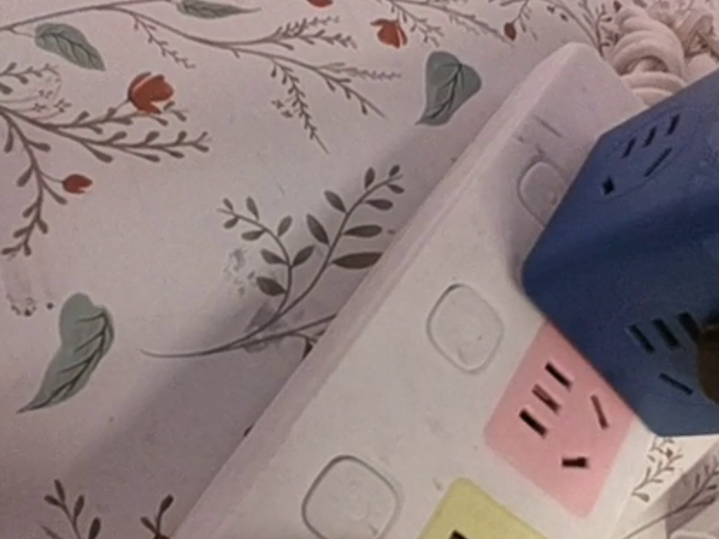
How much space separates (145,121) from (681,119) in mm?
121

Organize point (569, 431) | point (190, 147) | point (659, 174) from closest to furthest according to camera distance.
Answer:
point (659, 174) → point (569, 431) → point (190, 147)

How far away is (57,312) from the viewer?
0.377 ft

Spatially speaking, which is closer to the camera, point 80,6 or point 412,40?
point 80,6

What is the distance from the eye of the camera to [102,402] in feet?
0.37

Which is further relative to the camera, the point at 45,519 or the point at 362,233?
the point at 362,233

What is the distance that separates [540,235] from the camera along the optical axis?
125 millimetres

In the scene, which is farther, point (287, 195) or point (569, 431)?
point (287, 195)

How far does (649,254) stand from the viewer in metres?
0.09

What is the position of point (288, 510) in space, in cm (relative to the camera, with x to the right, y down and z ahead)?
(-1.2, 3.9, 9.1)

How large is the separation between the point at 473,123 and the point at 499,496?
114mm

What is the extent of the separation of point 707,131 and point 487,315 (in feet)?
0.19

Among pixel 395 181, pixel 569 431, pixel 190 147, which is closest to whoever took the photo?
pixel 569 431

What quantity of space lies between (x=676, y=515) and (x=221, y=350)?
0.511ft

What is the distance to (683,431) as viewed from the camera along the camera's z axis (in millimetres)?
115

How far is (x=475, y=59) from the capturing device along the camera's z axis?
0.19 meters

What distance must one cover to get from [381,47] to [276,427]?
12.1 centimetres

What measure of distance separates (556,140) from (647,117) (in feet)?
0.08

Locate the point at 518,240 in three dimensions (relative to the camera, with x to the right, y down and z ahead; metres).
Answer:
(0.034, -0.007, 0.125)

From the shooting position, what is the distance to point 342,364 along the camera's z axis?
0.10 metres

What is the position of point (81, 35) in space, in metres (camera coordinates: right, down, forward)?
(-0.073, -0.062, 0.134)

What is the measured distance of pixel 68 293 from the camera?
0.12 m

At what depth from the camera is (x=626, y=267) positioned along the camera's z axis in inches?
3.74
